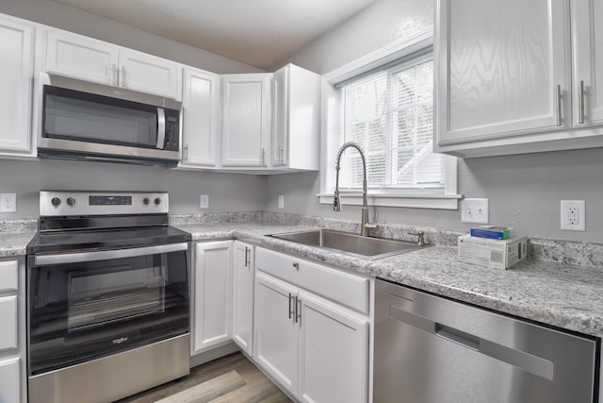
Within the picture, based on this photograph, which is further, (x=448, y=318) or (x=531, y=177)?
(x=531, y=177)

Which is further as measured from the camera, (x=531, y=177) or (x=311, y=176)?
(x=311, y=176)

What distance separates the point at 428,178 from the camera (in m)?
1.74

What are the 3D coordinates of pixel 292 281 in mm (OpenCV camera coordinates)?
(-49, 434, 1550)

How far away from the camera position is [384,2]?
1887 mm

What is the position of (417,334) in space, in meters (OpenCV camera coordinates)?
(0.40, 0.46, 0.98)

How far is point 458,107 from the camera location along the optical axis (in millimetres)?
1209

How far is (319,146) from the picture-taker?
2383 mm

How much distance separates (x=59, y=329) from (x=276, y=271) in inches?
44.4

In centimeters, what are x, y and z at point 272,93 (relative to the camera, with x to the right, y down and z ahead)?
(-24, -88, 234)

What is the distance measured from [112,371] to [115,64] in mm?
1879

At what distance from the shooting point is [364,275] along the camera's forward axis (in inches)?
46.7

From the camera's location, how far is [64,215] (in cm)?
191

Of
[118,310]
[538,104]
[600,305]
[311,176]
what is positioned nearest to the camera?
[600,305]

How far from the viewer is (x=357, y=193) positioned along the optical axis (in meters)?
2.05

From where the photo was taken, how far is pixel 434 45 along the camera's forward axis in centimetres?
128

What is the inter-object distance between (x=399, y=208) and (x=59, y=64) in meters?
2.24

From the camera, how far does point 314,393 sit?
141 centimetres

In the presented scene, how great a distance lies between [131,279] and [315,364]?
3.76 feet

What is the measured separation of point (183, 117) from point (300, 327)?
1.72 meters

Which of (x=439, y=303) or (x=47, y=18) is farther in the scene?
(x=47, y=18)

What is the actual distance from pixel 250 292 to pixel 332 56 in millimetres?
1898

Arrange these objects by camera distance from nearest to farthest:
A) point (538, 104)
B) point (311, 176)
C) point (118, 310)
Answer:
point (538, 104) < point (118, 310) < point (311, 176)
